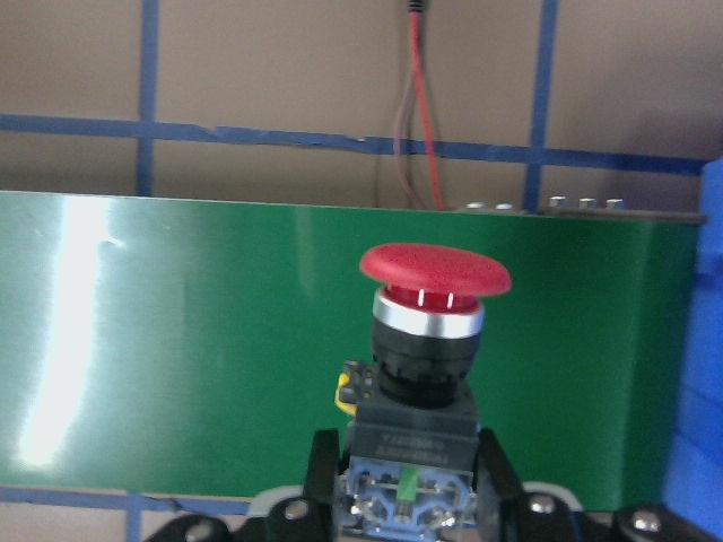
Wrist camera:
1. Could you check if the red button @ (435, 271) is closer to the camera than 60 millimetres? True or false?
false
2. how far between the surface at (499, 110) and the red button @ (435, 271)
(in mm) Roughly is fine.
221 millimetres
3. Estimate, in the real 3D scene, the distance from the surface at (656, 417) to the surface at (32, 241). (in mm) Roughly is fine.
330 millimetres
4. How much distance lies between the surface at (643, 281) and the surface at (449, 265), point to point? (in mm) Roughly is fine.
167 millimetres
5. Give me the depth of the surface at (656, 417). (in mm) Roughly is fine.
273 millimetres
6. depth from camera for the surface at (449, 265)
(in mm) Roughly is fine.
146 millimetres
